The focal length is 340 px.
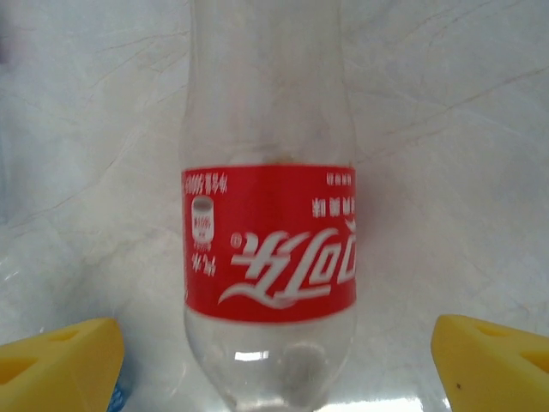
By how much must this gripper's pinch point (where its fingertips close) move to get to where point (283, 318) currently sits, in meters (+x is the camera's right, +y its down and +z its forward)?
(0.002, -0.003, 0.003)

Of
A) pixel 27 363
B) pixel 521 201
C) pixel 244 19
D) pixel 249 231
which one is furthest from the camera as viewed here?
pixel 244 19

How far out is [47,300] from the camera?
7.83 inches

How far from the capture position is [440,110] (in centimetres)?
13.5

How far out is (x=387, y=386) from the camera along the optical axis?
146 mm

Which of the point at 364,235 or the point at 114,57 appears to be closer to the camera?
the point at 364,235

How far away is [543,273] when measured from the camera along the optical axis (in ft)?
0.420

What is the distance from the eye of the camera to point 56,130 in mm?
190

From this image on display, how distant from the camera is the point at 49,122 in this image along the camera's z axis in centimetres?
19.2

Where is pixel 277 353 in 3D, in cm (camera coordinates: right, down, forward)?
(0.2, 4.5, 10.3)

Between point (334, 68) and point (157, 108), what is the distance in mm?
90

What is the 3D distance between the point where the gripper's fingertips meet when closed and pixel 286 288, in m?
0.013

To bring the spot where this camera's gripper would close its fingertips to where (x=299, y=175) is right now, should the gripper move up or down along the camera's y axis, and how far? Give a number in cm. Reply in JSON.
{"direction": "up", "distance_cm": 4.4}

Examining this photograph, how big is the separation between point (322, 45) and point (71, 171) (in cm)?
15.0

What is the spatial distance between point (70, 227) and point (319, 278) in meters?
0.159

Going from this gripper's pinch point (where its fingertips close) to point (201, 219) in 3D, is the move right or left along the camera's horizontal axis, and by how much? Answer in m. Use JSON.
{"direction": "left", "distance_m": 0.022}

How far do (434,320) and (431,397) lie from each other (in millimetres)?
33

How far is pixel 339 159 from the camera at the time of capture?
0.148 metres

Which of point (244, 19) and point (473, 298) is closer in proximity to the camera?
point (473, 298)

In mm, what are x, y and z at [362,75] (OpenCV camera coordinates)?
(39, -56, 143)

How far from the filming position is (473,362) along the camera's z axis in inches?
2.96

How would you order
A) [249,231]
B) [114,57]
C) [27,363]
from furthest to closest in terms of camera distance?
[114,57], [249,231], [27,363]

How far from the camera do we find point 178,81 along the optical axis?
167 millimetres

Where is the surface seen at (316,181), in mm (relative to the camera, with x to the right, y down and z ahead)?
(13, -7, 96)

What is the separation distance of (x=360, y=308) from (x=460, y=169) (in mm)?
71

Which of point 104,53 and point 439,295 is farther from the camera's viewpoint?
point 104,53

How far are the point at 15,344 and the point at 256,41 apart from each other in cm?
14.3
